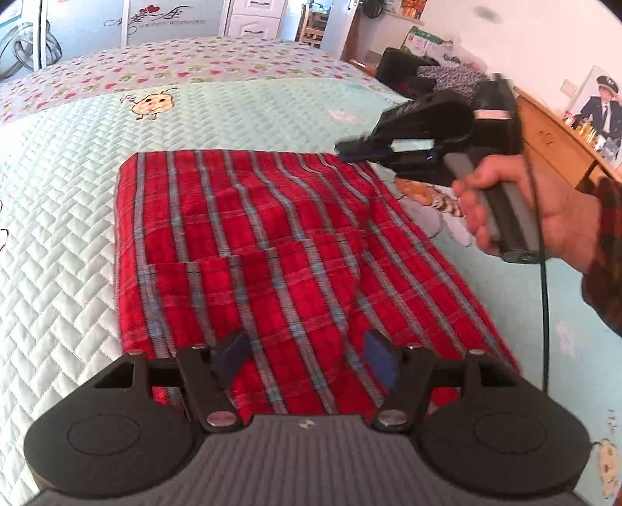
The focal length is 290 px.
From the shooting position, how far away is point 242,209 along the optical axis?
0.702 ft

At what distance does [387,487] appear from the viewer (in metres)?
0.039

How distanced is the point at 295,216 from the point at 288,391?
0.127 meters

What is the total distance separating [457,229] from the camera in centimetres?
30.3

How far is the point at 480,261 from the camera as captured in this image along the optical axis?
0.280 m

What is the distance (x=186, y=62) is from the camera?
53.4cm

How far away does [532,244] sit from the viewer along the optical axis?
0.170 m

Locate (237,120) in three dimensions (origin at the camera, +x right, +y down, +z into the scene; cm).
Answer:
(-9.3, -20.1, 35.2)

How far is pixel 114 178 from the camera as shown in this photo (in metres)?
0.235

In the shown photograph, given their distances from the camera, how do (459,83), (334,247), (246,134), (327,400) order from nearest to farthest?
(327,400) < (334,247) < (246,134) < (459,83)

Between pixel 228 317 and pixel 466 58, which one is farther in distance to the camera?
pixel 466 58

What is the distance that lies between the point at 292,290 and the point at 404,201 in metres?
0.194

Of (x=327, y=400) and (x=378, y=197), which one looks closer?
(x=327, y=400)

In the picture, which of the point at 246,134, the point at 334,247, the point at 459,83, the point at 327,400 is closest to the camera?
the point at 327,400

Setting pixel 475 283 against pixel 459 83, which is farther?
pixel 459 83

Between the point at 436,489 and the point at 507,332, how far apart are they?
253 mm

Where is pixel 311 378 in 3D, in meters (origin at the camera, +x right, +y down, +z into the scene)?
(0.003, 0.064, 0.157)

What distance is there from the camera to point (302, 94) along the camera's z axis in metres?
0.467

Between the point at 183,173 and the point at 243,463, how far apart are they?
23.7 cm

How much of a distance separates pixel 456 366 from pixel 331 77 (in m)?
0.725

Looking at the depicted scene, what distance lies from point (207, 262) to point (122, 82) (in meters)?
0.554

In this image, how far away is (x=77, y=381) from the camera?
12.1 centimetres

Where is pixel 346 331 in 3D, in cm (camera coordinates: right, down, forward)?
(2.5, 4.0, 17.7)
